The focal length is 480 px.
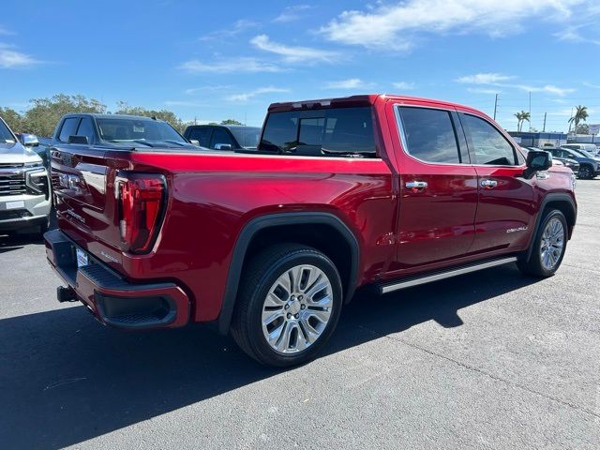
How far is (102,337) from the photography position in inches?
150

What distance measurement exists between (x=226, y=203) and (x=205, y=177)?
0.19 metres

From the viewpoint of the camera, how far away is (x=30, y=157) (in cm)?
680

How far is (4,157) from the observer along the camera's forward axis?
647cm

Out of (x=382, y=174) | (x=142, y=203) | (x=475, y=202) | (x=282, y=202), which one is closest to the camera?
(x=142, y=203)

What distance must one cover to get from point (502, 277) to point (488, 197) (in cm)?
167

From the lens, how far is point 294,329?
3.32 metres

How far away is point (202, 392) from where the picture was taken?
3043 millimetres

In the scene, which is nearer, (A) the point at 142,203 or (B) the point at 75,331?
(A) the point at 142,203

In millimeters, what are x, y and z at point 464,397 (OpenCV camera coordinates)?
(1030, 1077, 3014)

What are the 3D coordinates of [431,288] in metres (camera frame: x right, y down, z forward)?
(1.44, 0.69, 5.25)

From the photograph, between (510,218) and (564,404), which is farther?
(510,218)

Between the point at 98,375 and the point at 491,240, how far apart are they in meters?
3.66

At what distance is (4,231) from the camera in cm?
660

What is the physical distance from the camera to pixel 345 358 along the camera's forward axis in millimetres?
3531

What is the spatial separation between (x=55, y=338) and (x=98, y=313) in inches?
54.7

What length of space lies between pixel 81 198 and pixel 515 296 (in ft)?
13.9

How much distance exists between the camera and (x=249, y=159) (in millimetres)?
2904

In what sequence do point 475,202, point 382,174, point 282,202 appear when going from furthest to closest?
point 475,202
point 382,174
point 282,202

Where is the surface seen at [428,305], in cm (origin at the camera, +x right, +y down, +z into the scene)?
(126, 78, 470)

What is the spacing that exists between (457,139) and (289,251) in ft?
7.18

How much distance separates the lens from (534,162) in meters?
4.92

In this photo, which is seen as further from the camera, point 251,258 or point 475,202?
point 475,202
